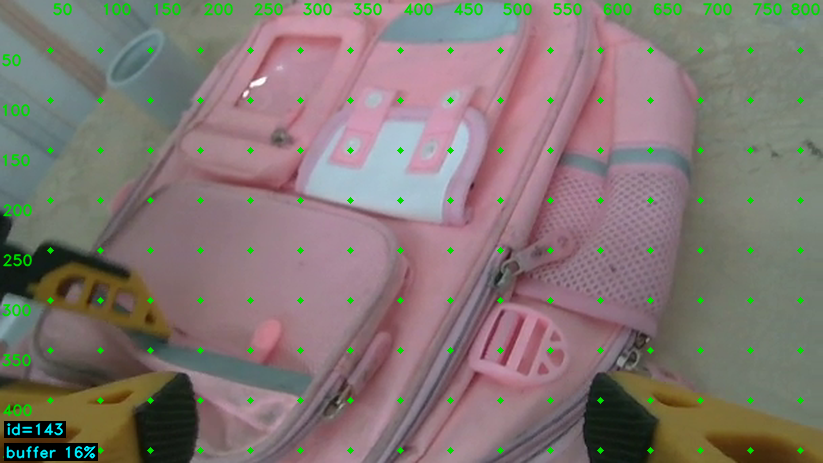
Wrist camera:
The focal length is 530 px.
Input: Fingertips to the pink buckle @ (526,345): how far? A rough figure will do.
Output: 142 mm.
